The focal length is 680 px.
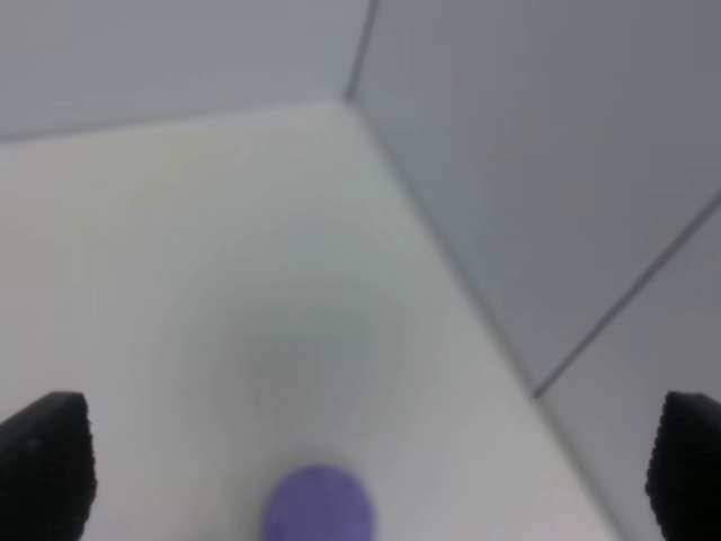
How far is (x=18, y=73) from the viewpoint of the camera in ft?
1.814

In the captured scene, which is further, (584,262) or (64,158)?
(64,158)

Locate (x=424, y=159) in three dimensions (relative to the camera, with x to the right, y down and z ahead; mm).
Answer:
(59, -107, 659)

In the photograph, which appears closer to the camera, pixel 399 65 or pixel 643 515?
pixel 643 515

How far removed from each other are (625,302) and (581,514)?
181mm

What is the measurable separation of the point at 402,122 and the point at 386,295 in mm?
180

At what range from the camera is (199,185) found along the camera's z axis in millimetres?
640

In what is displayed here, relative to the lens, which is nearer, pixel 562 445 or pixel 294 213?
pixel 562 445

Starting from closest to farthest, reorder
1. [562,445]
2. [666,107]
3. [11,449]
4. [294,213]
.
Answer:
[11,449] < [666,107] < [562,445] < [294,213]

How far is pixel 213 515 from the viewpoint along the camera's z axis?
46.6cm

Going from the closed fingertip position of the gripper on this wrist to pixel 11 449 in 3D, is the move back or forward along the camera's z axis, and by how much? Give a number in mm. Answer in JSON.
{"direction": "back", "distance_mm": 26}

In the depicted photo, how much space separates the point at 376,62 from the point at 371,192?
13.1cm

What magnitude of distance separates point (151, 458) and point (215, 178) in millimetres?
277

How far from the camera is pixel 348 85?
28.93 inches

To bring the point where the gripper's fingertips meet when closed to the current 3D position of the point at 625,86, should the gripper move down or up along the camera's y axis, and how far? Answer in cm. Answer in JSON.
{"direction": "up", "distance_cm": 14.7}

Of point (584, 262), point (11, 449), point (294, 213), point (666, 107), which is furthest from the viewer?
point (294, 213)

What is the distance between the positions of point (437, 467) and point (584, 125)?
0.275m

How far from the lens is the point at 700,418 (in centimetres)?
10.8

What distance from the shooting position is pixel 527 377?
0.591m

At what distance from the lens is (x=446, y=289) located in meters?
0.646

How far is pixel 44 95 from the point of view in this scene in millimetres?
580

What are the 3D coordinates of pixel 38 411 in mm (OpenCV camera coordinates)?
(-50, 22, 106)

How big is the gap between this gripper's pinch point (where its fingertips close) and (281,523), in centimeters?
37.2

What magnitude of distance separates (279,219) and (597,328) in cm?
29.9

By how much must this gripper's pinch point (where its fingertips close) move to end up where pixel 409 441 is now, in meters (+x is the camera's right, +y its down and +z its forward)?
(0.034, 0.104, 0.421)

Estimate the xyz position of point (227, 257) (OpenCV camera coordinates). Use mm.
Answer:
(-119, -12, 599)

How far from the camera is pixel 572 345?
0.533 m
